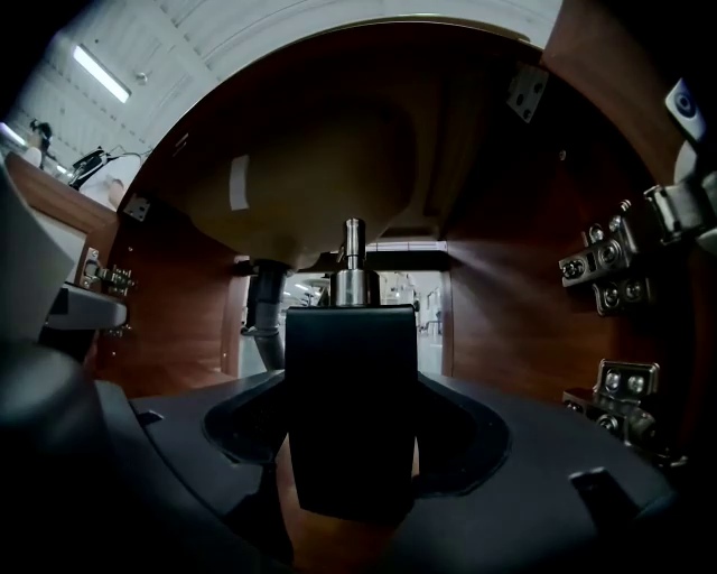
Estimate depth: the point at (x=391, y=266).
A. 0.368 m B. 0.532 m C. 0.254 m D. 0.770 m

A

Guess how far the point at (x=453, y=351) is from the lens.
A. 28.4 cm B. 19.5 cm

A

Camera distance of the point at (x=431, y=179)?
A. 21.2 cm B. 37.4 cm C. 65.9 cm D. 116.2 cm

A

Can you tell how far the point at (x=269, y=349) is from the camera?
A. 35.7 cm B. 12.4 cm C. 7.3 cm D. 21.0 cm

D

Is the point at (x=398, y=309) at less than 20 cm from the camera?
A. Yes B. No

A

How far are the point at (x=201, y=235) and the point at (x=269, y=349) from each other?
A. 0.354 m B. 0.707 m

A

